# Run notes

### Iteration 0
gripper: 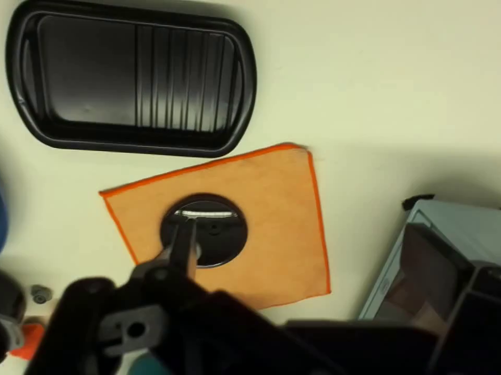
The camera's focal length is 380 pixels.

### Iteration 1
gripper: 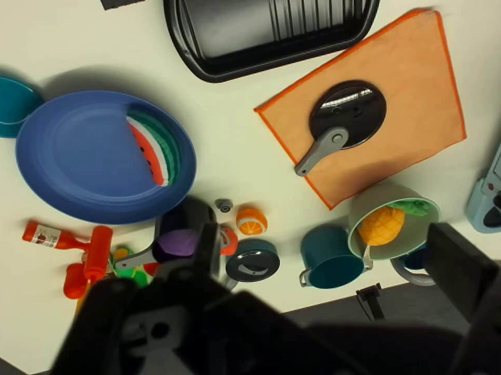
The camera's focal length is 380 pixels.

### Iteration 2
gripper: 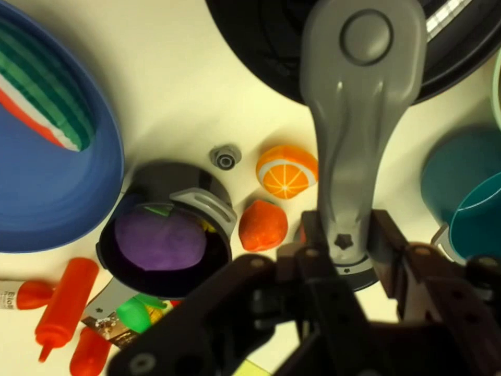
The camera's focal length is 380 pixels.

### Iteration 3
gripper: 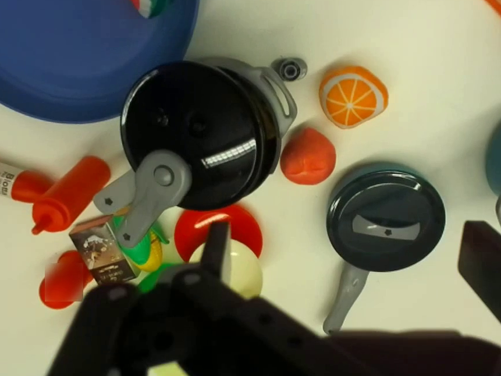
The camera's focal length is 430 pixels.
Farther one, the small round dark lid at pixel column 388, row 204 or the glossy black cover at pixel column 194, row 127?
the small round dark lid
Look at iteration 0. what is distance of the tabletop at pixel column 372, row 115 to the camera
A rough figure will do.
49 cm
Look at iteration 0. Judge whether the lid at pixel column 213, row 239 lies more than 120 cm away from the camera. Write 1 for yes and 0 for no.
0
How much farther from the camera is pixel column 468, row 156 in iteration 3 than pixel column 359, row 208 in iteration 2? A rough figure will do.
25 cm
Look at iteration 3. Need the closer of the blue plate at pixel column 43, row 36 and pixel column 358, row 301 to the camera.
the blue plate at pixel column 43, row 36
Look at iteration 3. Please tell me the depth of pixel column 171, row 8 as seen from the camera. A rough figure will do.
37 cm
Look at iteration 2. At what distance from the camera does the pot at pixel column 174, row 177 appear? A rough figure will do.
35 cm
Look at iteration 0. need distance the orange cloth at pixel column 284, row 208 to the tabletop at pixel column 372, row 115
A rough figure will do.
17 cm
